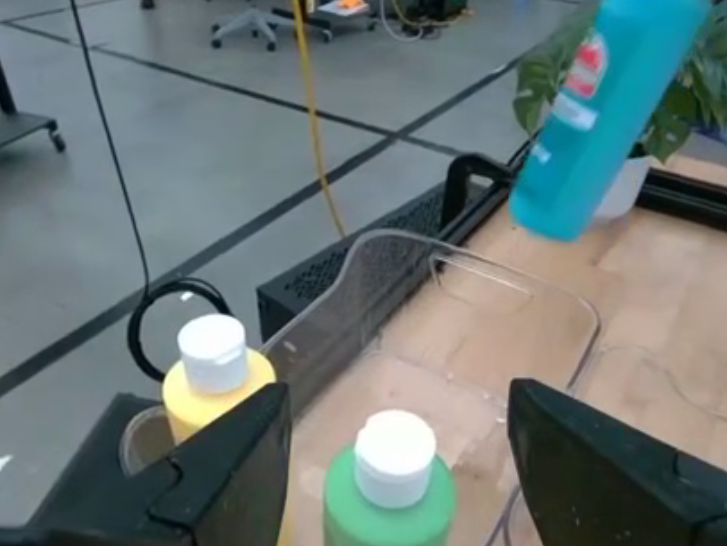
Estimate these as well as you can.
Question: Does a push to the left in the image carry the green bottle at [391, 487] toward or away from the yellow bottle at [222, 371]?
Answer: toward

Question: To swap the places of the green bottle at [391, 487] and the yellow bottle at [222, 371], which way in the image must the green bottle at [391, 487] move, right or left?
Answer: left

